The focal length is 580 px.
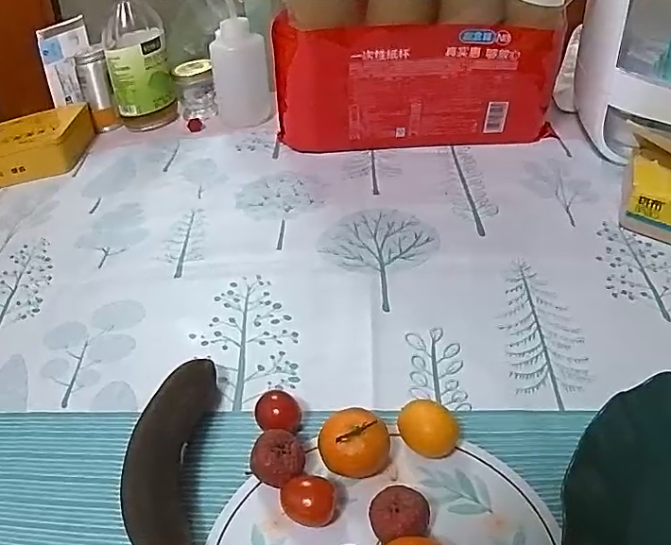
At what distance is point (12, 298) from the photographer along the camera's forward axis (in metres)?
0.460

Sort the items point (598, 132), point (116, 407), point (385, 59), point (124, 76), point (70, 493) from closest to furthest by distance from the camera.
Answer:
point (70, 493)
point (116, 407)
point (385, 59)
point (598, 132)
point (124, 76)

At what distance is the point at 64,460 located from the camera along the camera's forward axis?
332 mm

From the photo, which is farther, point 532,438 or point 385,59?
point 385,59

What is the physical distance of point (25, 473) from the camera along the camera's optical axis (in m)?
0.326

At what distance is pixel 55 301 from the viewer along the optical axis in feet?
1.480

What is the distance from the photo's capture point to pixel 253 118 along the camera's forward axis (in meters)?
0.658

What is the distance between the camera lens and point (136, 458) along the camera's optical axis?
0.294 metres

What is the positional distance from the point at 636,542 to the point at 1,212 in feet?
2.192

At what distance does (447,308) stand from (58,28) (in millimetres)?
623

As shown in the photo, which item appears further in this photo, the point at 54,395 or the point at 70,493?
the point at 54,395

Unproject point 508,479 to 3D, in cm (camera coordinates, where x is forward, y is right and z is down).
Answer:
(30.8, 10.0, 11.6)

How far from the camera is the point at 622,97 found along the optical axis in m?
0.524

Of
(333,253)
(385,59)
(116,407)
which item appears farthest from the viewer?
(385,59)

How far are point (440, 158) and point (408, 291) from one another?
0.689 ft

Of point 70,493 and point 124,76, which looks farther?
point 124,76

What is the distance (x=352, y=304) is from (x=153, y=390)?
0.503ft

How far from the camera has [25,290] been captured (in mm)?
468

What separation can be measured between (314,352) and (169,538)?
16.3 cm

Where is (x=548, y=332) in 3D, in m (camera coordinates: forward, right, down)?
(0.395, 0.152, 0.039)

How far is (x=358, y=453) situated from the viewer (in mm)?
297

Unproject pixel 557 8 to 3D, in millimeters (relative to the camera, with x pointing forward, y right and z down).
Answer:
(503, 205, -272)

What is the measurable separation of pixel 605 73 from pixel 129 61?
0.507 metres
